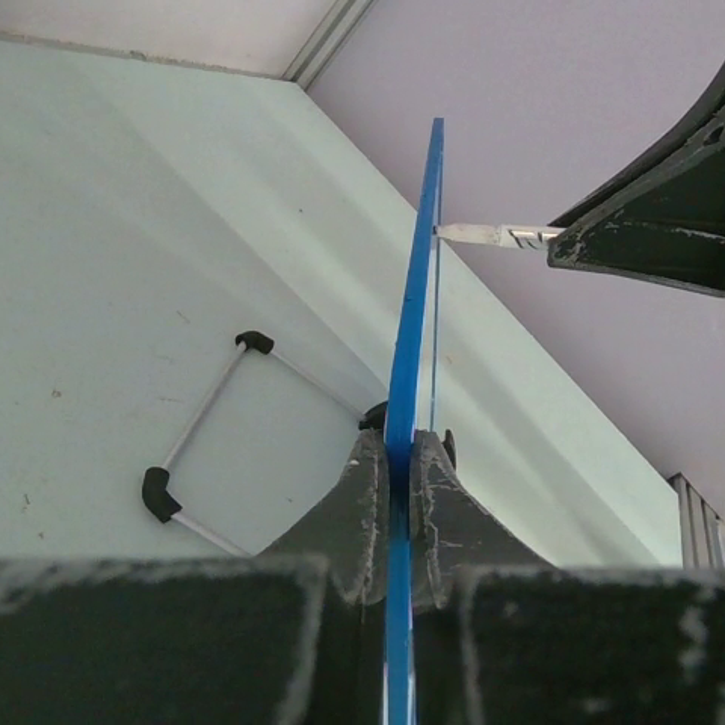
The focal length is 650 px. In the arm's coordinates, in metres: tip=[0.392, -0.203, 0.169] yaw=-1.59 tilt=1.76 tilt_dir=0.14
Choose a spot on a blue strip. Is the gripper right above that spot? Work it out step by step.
Blue strip: at (405, 370)
Spot straight below the gripper: (101, 719)
Gap right in the picture ~ -0.009 m, ignoring height (the point only appears right of the landing spot because of the viewpoint)
Gap up in the picture ~ 0.009 m
Picture right, in the arm's axes = (cos(yaw), sin(yaw)) = (cos(-1.59), sin(-1.59)) = (-0.019, -1.000)
Picture up, in the arm's axes = (-sin(yaw), cos(yaw)) = (1.000, -0.019)
Move = gap right * picture right + gap up * picture up = -0.009 * (-0.019, -1.000) + 0.009 * (1.000, -0.019) = (0.009, 0.009) m
New position = tip + move = (0.392, -0.203) + (0.009, 0.009) = (0.401, -0.194) m
Distance to move = sqrt(0.009**2 + 0.009**2) = 0.013 m
Lined up (within 0.02 m)? 0.013 < 0.02, so yes
